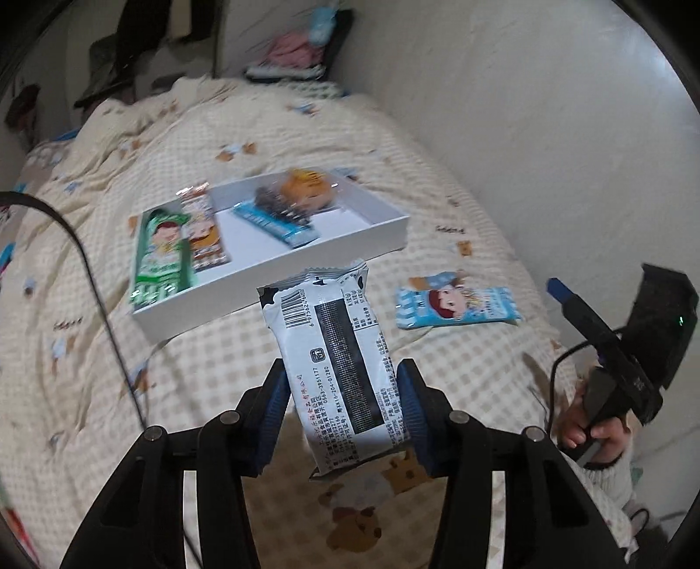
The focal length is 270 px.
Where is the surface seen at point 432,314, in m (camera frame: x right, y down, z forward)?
(0.075, 0.013, 0.219)

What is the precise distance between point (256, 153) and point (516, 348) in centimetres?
48.0

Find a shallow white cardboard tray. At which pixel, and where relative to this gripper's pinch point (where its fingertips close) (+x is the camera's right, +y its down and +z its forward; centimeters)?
[280,269], offset (-4.9, -5.8, 7.9)

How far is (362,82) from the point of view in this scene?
3.362 ft

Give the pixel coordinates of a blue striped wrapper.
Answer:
(275,223)

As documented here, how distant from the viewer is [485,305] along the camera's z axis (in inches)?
8.97

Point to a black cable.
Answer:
(87,267)

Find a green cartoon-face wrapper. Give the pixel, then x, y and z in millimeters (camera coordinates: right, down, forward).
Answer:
[159, 254], at (-164, -40, 199)

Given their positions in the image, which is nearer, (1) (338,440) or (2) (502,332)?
(1) (338,440)

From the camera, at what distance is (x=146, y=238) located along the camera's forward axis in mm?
235

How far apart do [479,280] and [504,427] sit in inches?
6.94

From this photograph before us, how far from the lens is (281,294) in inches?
4.81

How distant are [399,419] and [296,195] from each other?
289 mm

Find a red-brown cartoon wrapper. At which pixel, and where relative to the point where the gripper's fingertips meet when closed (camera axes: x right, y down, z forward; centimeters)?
(205, 232), offset (-14.6, -10.6, 12.5)

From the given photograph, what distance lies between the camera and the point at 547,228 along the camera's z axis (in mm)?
539

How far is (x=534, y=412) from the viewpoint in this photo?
0.164m

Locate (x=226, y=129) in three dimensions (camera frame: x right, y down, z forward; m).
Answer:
(-0.218, -0.316, 0.396)

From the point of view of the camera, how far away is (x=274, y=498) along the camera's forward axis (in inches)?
4.61

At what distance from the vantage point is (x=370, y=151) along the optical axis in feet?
1.616

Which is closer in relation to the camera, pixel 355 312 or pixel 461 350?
pixel 355 312

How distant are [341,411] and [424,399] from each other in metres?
0.034

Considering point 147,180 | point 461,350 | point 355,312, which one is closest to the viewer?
point 355,312
